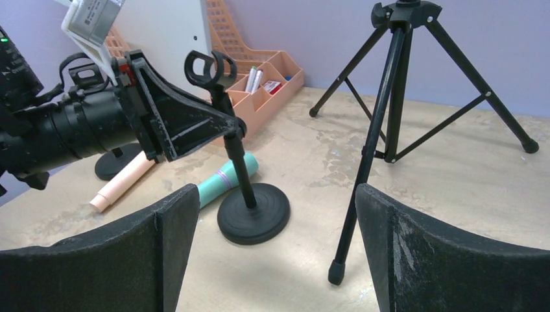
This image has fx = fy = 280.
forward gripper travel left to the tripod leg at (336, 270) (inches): 0.9
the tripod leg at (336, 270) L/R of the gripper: right
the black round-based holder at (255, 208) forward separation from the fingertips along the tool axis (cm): 12.7
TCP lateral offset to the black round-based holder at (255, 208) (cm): 3.6 to the left
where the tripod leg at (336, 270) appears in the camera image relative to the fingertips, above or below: below
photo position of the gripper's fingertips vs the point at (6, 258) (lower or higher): higher
